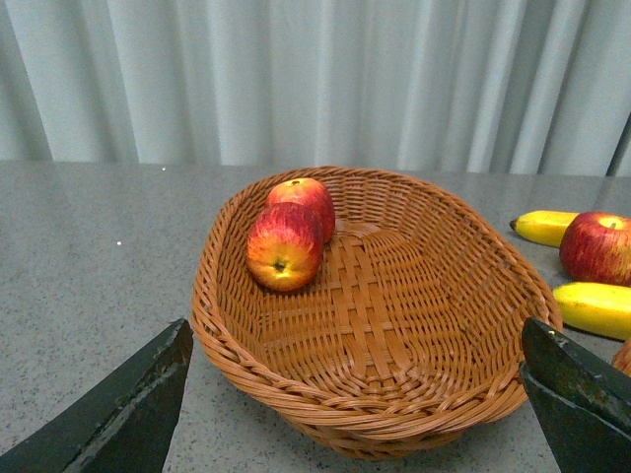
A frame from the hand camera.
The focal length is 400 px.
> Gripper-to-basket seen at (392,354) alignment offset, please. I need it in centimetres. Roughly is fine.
Right by 5cm / down by 14cm
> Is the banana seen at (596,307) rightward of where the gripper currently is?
Yep
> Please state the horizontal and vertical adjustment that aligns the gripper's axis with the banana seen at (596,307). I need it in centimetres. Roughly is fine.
Right by 22cm / down by 13cm
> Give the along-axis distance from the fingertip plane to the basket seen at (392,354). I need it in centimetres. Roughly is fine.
About 13cm
